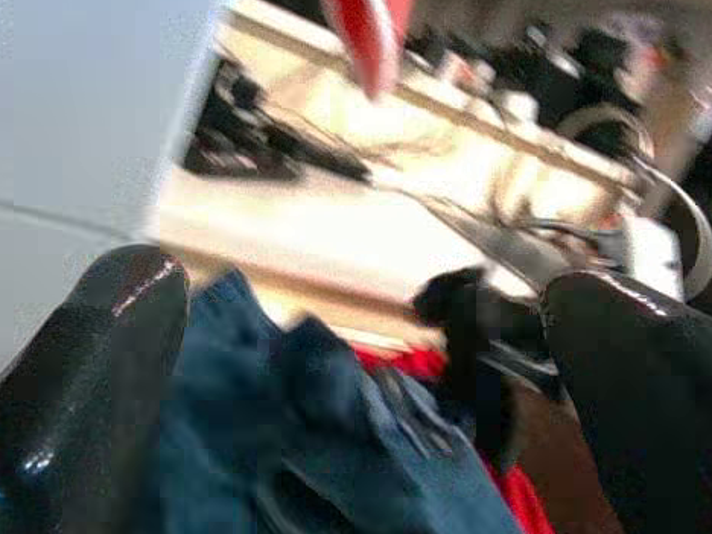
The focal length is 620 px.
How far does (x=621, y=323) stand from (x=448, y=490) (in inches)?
11.30

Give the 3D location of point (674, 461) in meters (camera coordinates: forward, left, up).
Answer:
(0.075, -0.036, -0.022)

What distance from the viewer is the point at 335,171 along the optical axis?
110.8 cm

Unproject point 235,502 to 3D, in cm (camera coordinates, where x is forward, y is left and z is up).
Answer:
(32.0, 6.2, -12.0)

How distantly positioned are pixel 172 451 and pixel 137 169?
153mm

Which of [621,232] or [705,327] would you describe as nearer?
[705,327]

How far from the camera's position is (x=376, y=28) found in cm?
44.2

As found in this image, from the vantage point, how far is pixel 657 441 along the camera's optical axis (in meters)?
0.078

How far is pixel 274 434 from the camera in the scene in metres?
0.377

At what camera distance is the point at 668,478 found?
0.250 ft

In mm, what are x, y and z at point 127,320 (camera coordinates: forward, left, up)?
(74, 28, -6)

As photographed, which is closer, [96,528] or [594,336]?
[96,528]

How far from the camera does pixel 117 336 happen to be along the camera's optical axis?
7.1 cm

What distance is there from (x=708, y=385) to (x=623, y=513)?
0.077ft

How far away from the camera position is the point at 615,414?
8.7cm

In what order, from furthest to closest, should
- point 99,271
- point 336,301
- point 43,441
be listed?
1. point 336,301
2. point 99,271
3. point 43,441

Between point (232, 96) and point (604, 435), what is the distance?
2.908 ft

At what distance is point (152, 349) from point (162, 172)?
271mm

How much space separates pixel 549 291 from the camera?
10.9 cm

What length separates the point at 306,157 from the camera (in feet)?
3.494

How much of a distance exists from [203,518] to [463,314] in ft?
0.545

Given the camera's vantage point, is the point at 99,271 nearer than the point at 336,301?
Yes

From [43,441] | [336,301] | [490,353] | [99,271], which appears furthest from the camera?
[336,301]
